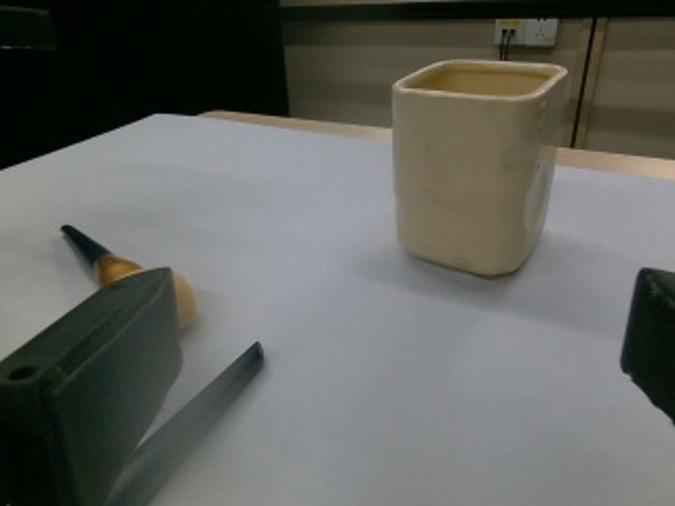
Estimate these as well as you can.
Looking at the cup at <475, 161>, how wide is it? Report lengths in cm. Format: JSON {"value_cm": 9.2}
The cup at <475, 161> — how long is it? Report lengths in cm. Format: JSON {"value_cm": 13.4}
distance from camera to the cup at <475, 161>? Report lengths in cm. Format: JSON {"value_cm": 23.4}
